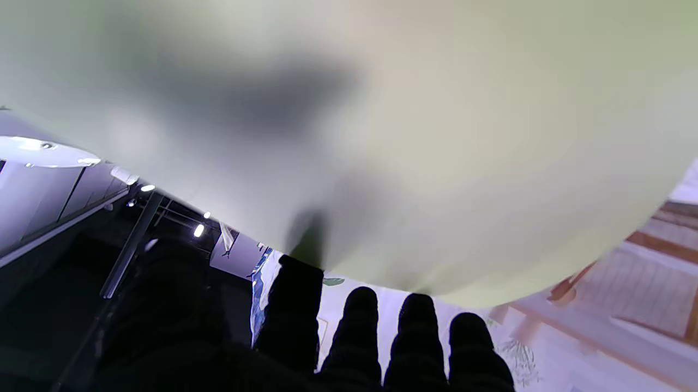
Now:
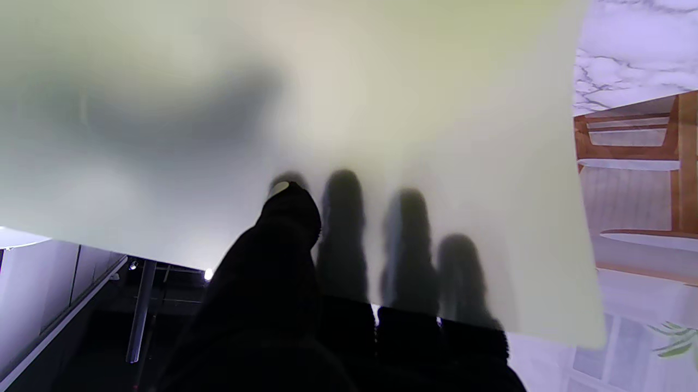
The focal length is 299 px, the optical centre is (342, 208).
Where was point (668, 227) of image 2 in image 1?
[682, 332]
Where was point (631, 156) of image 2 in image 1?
[664, 250]
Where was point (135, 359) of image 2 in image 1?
[108, 295]
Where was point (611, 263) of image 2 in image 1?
[612, 349]
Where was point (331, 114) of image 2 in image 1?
[450, 136]
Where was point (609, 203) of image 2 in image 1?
[627, 290]
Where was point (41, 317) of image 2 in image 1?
[27, 225]
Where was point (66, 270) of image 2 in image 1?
[64, 187]
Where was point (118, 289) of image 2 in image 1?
[108, 220]
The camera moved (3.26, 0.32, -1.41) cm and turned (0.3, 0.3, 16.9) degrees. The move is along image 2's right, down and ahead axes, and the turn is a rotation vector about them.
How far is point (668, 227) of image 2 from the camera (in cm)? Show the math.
Same point in image 1: (682, 332)
Lens distortion: too large to triangulate
Depth by eye ≈ 42.8 cm
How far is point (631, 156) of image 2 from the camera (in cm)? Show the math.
Same point in image 1: (664, 250)
Lens distortion: too large to triangulate
Depth by eye ≈ 47.3 cm
